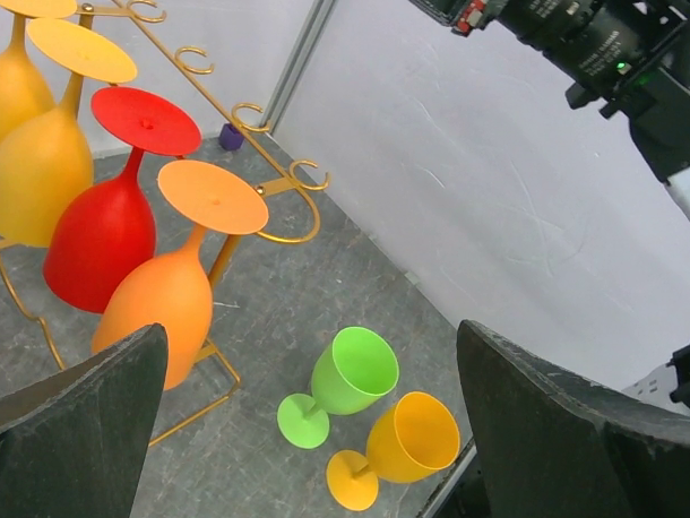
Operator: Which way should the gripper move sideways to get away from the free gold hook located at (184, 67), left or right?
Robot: Right
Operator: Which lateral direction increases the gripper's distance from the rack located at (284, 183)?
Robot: Right
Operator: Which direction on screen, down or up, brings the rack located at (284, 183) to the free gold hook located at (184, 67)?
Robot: Up
